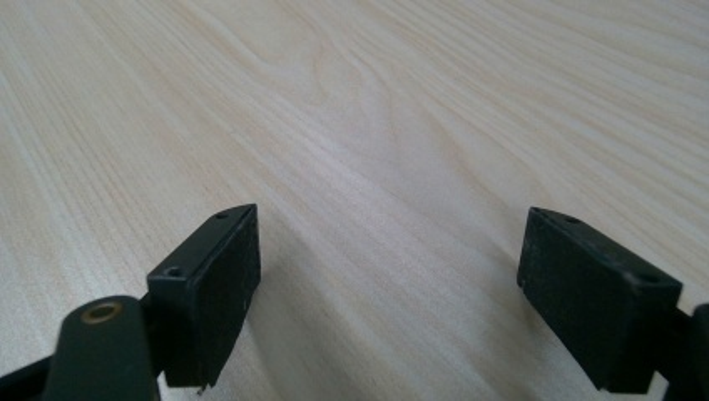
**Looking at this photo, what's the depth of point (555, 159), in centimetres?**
12.6 cm

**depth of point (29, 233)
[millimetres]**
112 mm

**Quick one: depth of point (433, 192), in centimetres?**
11.9 cm

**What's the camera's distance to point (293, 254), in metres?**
0.109 m

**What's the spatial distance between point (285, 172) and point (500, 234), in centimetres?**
7.2 cm

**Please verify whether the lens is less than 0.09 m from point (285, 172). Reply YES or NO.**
NO

